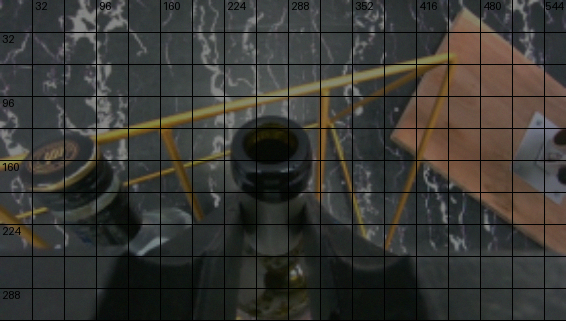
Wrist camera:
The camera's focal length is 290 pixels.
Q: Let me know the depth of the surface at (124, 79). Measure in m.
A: 0.328 m
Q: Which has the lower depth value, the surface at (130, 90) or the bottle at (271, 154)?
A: the bottle at (271, 154)
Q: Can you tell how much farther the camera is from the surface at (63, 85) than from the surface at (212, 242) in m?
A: 0.230 m
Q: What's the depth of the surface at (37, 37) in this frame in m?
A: 0.314 m
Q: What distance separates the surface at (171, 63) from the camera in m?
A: 0.338 m
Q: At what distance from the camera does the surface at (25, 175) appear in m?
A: 0.104 m
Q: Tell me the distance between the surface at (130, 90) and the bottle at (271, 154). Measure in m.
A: 0.279 m
